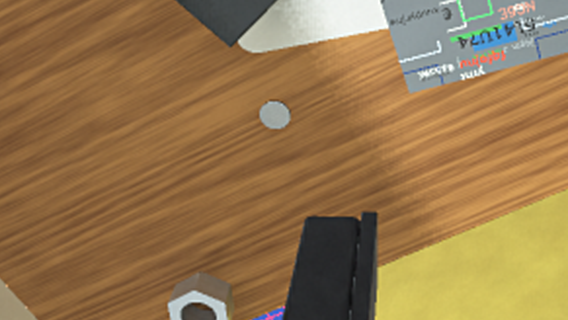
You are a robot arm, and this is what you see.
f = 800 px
depth of the coin @ [276, 114]
Answer in a sentence.
In camera coordinates, the coin @ [276, 114] has a depth of 49.4 cm.
Need depth of the nut @ [198, 317] from the camera. Answer in a sentence.
The distance from the camera to the nut @ [198, 317] comes out to 57.6 cm.
How far back from the lens is the spot at [276, 278]? Answer in a sentence.
The z-distance from the camera to the spot at [276, 278] is 56.0 cm.
